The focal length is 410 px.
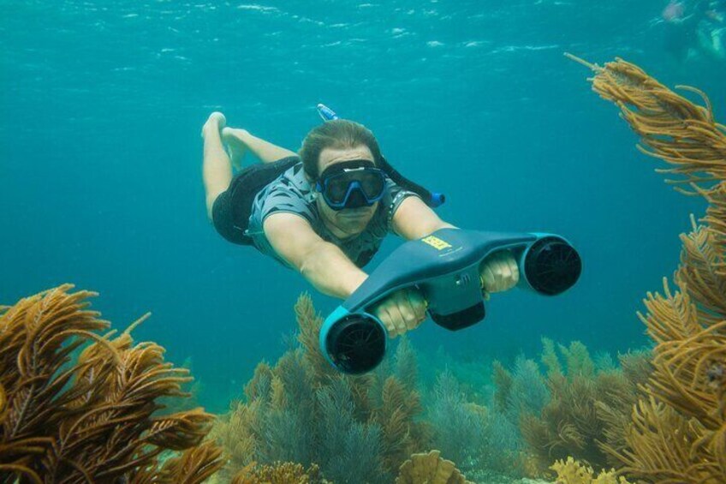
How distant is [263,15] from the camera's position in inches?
717

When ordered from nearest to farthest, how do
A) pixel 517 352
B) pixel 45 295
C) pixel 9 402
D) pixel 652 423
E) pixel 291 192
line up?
pixel 9 402, pixel 45 295, pixel 652 423, pixel 291 192, pixel 517 352

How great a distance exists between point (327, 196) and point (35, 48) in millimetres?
25195

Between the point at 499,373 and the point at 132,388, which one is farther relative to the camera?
the point at 499,373

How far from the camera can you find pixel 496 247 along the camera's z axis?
2.40 meters

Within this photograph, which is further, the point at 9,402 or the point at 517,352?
the point at 517,352

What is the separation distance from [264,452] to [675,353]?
4639 millimetres

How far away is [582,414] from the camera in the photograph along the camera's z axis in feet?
19.2

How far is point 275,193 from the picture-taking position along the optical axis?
13.3 ft

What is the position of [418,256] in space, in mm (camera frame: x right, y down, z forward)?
(311, 82, 2303)

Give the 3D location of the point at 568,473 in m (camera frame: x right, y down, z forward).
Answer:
(1.77, 1.99, 3.52)

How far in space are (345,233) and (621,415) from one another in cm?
428

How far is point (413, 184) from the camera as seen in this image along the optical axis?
4.28 m

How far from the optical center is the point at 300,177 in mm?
4344

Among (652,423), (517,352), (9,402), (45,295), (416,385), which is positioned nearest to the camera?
(9,402)

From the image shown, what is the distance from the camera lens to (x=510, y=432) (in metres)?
6.27

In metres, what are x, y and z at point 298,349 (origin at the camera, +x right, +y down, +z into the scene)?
(-1.01, 1.68, 6.36)

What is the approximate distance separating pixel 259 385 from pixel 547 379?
5114 millimetres

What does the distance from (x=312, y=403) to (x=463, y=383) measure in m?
7.21

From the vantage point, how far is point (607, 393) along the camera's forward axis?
586 centimetres

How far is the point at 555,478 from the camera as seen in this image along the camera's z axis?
17.6 ft

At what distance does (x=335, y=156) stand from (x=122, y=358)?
2.38m

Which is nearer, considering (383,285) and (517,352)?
(383,285)
